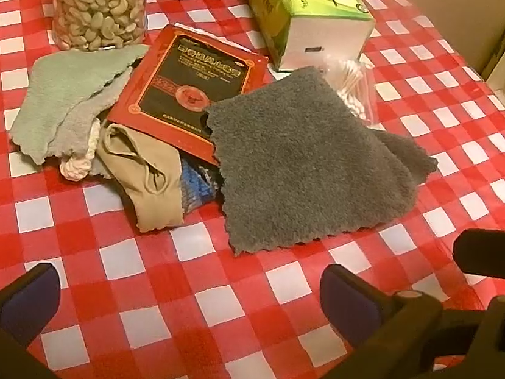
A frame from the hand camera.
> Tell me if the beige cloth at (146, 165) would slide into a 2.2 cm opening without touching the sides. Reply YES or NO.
NO
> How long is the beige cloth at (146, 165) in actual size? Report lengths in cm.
8 cm
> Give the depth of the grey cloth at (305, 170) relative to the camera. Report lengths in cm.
35 cm
